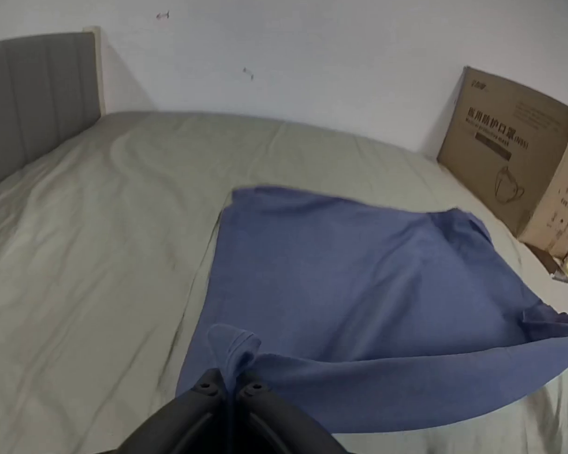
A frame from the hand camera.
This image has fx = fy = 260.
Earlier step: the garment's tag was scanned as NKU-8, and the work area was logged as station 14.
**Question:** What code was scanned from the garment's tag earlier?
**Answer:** The tag was scanned as NKU-8.

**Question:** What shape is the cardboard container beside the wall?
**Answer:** It is a rectangular box.

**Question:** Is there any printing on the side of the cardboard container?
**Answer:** Yes, there is printed text and a drawing on its side.

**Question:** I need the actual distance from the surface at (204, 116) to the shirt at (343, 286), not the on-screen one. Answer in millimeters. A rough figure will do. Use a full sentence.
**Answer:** The 3D distance between the surface at (204, 116) and the shirt at (343, 286) comes to 822 mm.

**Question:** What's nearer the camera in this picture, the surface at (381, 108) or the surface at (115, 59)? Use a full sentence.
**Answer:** Out of the surface at (381, 108) and the surface at (115, 59), closest to the camera is the surface at (115, 59).

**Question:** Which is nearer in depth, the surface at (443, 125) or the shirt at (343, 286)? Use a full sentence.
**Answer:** For the surface at (443, 125) versus the shirt at (343, 286), closer to the camera is the shirt at (343, 286).

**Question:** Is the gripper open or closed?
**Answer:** Closed on the fabric

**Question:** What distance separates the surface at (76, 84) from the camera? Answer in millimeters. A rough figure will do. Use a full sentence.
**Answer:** The surface at (76, 84) has a depth from the camera of 621 mm.

